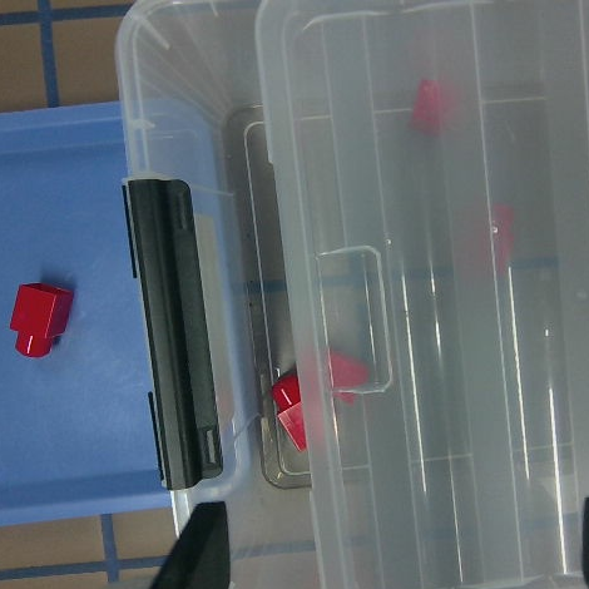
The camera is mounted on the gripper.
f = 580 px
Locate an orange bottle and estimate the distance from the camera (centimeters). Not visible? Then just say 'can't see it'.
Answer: can't see it
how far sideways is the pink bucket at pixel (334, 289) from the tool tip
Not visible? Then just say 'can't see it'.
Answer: can't see it
